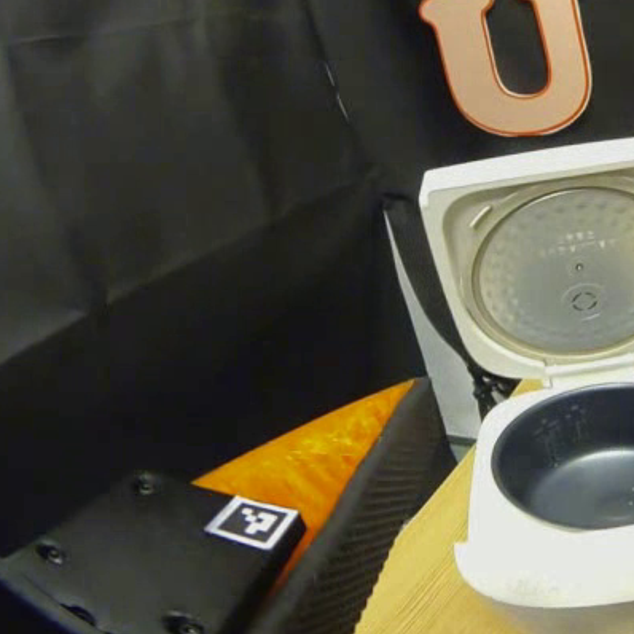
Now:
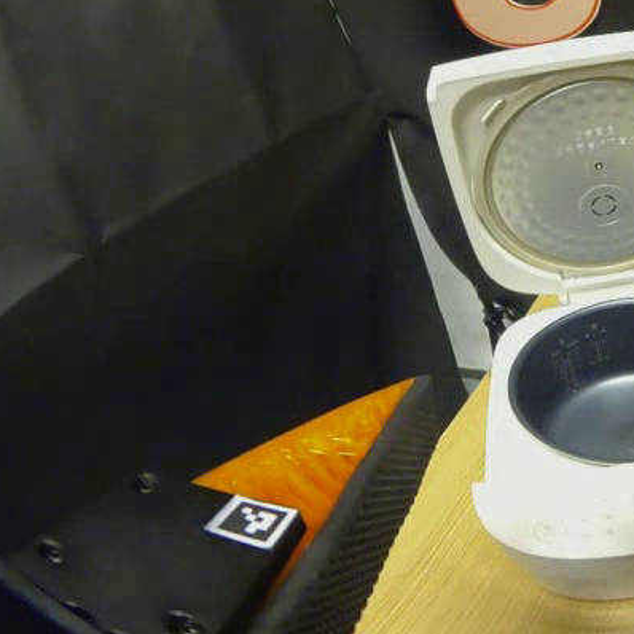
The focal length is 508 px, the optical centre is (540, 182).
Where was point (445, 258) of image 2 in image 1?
[436, 335]
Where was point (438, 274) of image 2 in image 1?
[429, 349]
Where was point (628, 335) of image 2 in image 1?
[607, 415]
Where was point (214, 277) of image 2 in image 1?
[212, 344]
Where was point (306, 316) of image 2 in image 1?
[300, 383]
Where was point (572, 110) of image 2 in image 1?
[554, 216]
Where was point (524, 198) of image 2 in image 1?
[509, 294]
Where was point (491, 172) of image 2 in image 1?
[478, 271]
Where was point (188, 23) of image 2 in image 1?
[194, 95]
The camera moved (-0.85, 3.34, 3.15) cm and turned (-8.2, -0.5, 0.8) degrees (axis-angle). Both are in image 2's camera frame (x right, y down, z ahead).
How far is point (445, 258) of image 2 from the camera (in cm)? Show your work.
Same point in image 1: (436, 335)
Lens distortion: too large to triangulate
Estimated depth ≈ 118.6 cm
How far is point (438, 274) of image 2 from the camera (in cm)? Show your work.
Same point in image 1: (429, 349)
Lens distortion: too large to triangulate
Estimated depth ≈ 121.5 cm
